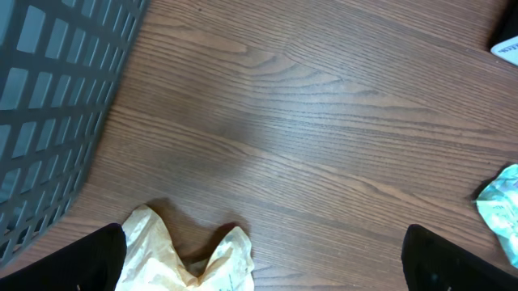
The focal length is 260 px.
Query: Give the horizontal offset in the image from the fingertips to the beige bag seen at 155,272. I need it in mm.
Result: 125 mm left, approximately.
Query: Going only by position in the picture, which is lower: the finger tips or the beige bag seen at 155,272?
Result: The beige bag seen at 155,272 is lower in the picture.
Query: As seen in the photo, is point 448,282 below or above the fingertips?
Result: In the photo, point 448,282 is below the fingertips.
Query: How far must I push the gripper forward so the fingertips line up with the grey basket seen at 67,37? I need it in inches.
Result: That'd be 5.0 in.
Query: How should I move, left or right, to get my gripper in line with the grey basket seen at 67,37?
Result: Left, judging by the image.
